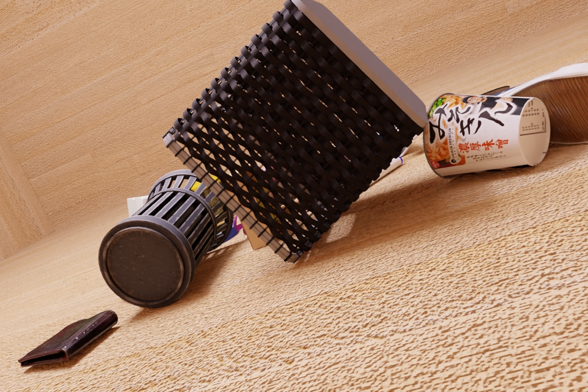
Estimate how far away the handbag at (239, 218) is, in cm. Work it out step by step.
Opposite edges: (262, 167), (264, 227)
Physical size ≈ 11.6 cm
Size in the image = √((264 − 262)² + (227 − 167)²) = 60 px
Focal length ≈ 500 px
Distance from the camera = focal length × physical size / size in the image = 500 × 11.6 / 60 = 96.7 cm
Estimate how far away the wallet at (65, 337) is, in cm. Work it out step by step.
Opposite edges: (28, 366), (110, 310)
Physical size ≈ 14.2 cm
Size in the image = √((110 − 28)² + (366 − 310)²) = 99 px
Distance from the camera = focal length × physical size / size in the image = 500 × 14.2 / 99 = 71.7 cm
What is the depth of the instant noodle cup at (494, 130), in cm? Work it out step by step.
Opposite edges: (423, 135), (550, 135)
Physical size ≈ 17.2 cm
Size in the image = 550 − 423 = 127 px
Distance from the camera = focal length × physical size / size in the image = 500 × 17.2 / 127 = 67.7 cm
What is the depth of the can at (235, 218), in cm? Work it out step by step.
Opposite edges: (195, 182), (240, 223)
Physical size ≈ 14.5 cm
Size in the image = √((240 − 195)² + (223 − 182)²) = 61 px
Distance from the camera = focal length × physical size / size in the image = 500 × 14.5 / 61 = 118.9 cm
